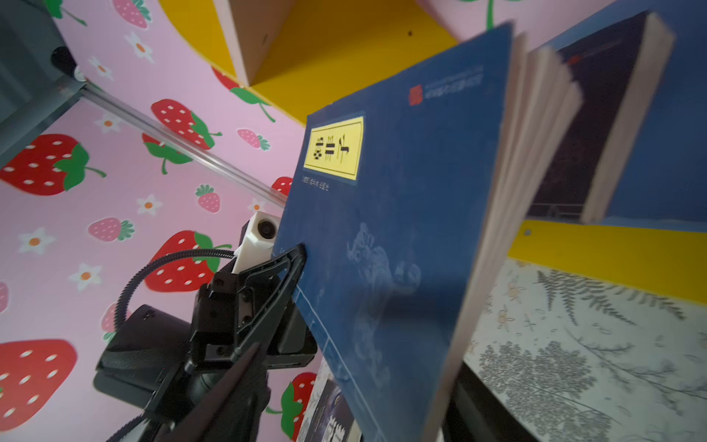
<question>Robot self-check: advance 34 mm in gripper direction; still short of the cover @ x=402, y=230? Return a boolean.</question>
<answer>false</answer>
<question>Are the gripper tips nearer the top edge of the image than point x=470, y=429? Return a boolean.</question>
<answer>true</answer>
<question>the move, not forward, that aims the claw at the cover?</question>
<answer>right by 22 mm, up by 38 mm</answer>
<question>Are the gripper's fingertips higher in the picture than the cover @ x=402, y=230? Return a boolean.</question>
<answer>false</answer>
